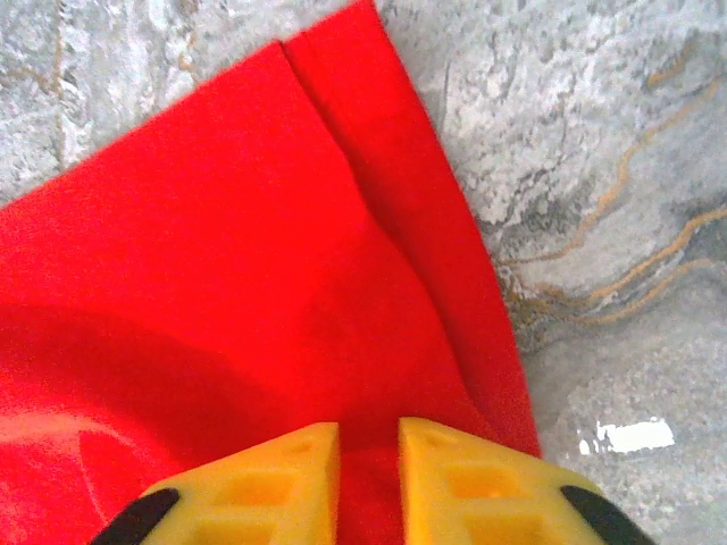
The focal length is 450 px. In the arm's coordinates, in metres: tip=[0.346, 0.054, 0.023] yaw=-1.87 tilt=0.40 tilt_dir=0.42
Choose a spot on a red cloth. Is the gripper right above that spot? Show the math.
Red cloth: pixel (264, 267)
Where the gripper would land: (372, 436)
Offset right in the picture ≈ -0.023 m
Offset up in the picture ≈ 0.036 m
Picture right, in the arm's axes = (cos(yaw), sin(yaw)) = (cos(-1.87), sin(-1.87)) = (-0.295, -0.956)
Picture up, in the arm's axes = (-sin(yaw), cos(yaw)) = (0.956, -0.295)
Move = offset right · picture right + offset up · picture up = -0.023 · (-0.295, -0.956) + 0.036 · (0.956, -0.295) = (0.041, 0.011) m
Goal = tip + move = (0.346, 0.054) + (0.041, 0.011) = (0.387, 0.065) m
Distance to move = √(0.041² + 0.011²) = 0.042 m
Lined up (within 0.02 m)? 0.042 ≥ 0.02, so no
